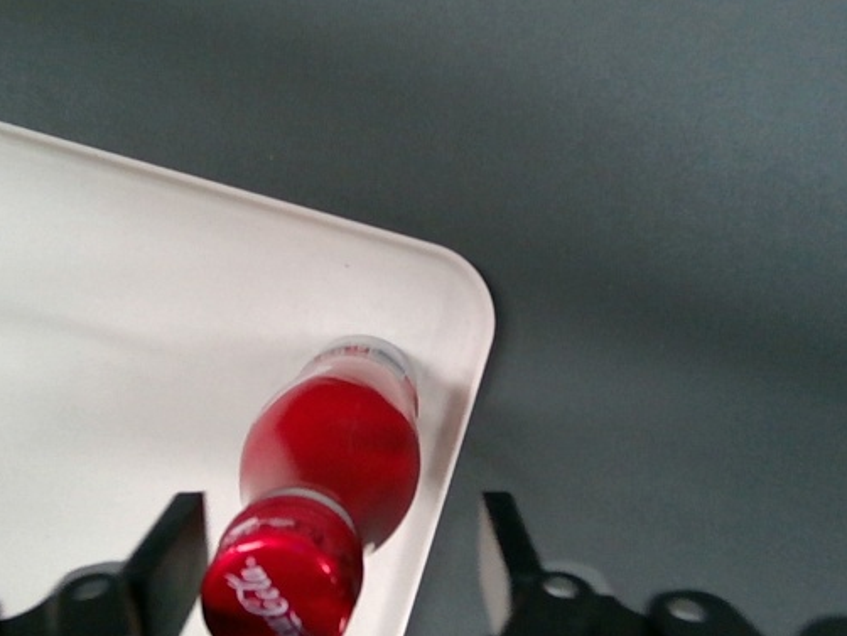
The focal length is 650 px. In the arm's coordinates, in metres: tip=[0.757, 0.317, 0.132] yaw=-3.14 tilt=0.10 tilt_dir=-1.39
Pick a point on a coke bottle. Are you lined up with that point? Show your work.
Coke bottle: at (331, 474)
Going straight down, the gripper lands at: (334, 519)
Gap right in the picture ≈ -0.002 m
Gap up in the picture ≈ 0.006 m
Picture right, in the arm's axes = (cos(yaw), sin(yaw)) = (cos(-3.14), sin(-3.14)) = (-1.000, -0.002)
Picture up, in the arm's axes = (-sin(yaw), cos(yaw)) = (0.002, -1.000)
Move = gap right × picture right + gap up × picture up = -0.002 × (-1.000, -0.002) + 0.006 × (0.002, -1.000) = (0.002, -0.006) m
Goal = tip + move = (0.757, 0.317) + (0.002, -0.006) = (0.759, 0.311) m
Distance to move = √(0.002² + (-0.006)²) = 0.006 m
Lined up (within 0.02 m)? 0.006 < 0.02, so yes
